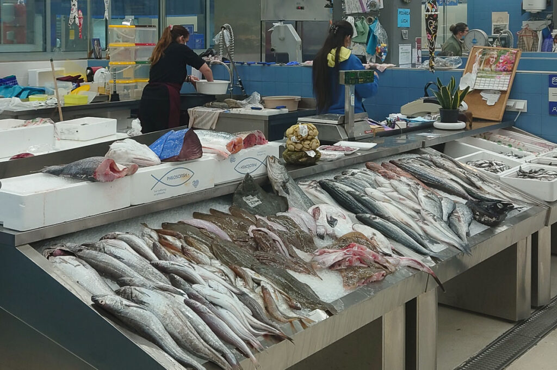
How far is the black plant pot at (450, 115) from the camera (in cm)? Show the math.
Edges: (439, 115), (458, 115)
Physical span ≈ 14.2 cm
Apparent span = 458 − 439 = 19 px
Focal length ≈ 710 px
Depth = focal length × physical span ÷ apparent span = 710 × 14.2 ÷ 19 = 530.6 cm
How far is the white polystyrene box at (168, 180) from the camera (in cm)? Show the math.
Edges: (130, 188), (215, 170)
Physical span ≈ 35.6 cm
Apparent span = √((215 − 130)² + (188 − 170)²) = 87 px
Depth = focal length × physical span ÷ apparent span = 710 × 35.6 ÷ 87 = 290.5 cm
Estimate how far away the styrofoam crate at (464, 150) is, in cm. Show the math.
Edges: (443, 152), (480, 149)
Physical span ≈ 27.3 cm
Apparent span = √((480 − 443)² + (152 − 149)²) = 37 px
Depth = focal length × physical span ÷ apparent span = 710 × 27.3 ÷ 37 = 523.9 cm
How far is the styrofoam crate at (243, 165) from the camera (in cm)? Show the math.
Edges: (215, 172), (279, 155)
Physical span ≈ 31.4 cm
Apparent span = √((279 − 215)² + (172 − 155)²) = 66 px
Depth = focal length × physical span ÷ apparent span = 710 × 31.4 ÷ 66 = 337.8 cm
